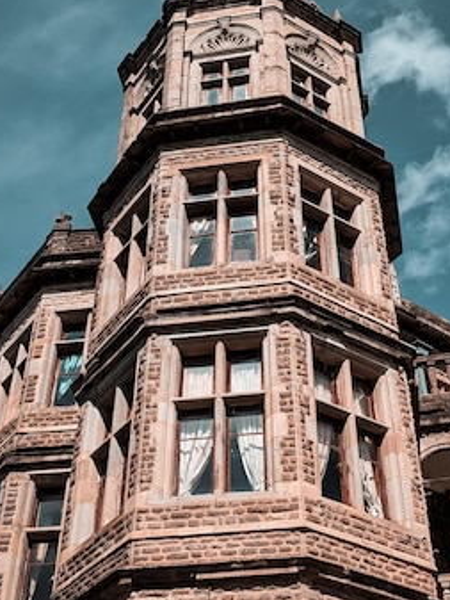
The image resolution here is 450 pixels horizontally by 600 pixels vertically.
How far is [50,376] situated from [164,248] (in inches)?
207

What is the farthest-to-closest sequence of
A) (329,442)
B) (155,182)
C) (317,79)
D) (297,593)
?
(317,79), (155,182), (329,442), (297,593)

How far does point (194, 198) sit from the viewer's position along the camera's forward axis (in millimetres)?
16756

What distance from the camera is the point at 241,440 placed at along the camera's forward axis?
1366 cm

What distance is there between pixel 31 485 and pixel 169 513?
20.2 ft

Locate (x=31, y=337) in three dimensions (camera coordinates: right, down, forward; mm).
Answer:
(-4052, 770, 20526)

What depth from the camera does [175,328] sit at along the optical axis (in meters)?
14.6

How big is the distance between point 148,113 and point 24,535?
28.5 ft

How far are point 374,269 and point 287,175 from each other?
2180 millimetres

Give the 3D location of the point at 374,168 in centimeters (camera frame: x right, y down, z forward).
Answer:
(280, -247, 1818)

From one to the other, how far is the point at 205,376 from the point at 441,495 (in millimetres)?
10386

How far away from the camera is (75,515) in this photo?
47.9 ft

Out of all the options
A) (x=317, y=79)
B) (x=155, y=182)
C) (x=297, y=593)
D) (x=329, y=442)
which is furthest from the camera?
(x=317, y=79)

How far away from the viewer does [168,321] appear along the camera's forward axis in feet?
48.2

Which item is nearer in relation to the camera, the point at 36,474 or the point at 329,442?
the point at 329,442

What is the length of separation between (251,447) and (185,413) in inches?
45.4

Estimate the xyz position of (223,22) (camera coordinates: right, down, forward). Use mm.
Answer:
(-38, -5920, 20462)

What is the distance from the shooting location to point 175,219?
642 inches

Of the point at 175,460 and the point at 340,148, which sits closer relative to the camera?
the point at 175,460

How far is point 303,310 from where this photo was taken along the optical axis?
14.5m

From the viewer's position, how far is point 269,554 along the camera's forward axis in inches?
480

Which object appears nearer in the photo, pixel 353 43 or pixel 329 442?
pixel 329 442

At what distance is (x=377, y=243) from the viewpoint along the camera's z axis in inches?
675
